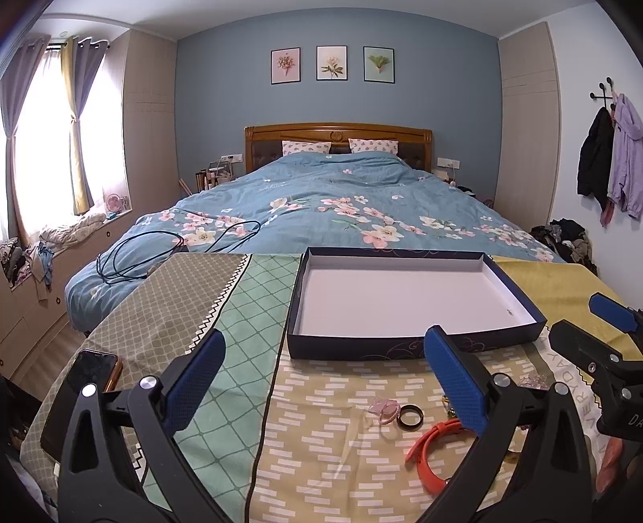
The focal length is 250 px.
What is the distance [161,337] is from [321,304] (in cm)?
19.6

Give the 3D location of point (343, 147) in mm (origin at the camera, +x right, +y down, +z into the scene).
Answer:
(176, -1012, 2079)

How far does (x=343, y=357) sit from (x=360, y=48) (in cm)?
261.3

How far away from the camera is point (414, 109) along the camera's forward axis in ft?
6.396

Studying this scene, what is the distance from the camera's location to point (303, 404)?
0.571 feet

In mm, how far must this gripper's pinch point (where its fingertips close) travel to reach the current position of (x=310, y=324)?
139

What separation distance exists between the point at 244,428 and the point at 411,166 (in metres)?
2.318

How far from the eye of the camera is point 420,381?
0.191m

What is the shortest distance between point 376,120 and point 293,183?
1468mm

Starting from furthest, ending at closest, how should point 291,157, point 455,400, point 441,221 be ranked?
point 291,157, point 441,221, point 455,400

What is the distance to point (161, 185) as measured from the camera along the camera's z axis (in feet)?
7.060

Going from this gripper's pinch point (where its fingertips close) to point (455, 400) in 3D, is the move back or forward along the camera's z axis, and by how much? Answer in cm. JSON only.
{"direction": "back", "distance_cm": 6.2}

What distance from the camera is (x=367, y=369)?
20.8 centimetres

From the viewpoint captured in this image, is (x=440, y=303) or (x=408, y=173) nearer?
(x=440, y=303)

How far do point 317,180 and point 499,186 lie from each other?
214.1 cm

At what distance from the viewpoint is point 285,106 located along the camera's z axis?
80.87 inches

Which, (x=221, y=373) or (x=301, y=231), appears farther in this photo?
(x=301, y=231)

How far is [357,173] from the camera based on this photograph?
1.715 metres

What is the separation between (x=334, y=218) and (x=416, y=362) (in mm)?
531

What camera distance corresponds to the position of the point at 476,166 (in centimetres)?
210.8

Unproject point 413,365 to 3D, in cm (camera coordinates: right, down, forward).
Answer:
(8.5, 10.1, 20.9)

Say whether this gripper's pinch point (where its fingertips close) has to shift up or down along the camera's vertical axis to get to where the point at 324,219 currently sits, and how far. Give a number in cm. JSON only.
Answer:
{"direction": "up", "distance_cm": 14.4}

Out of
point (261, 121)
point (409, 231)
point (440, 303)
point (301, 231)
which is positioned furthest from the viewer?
point (261, 121)

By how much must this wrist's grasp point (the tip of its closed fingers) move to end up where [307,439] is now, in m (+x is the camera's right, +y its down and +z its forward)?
(-0.012, 0.096, 0.015)

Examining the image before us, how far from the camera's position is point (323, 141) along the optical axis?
82.49 inches

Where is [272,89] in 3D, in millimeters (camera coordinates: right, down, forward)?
(-503, -1670, 1977)

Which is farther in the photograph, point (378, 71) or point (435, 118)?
point (435, 118)
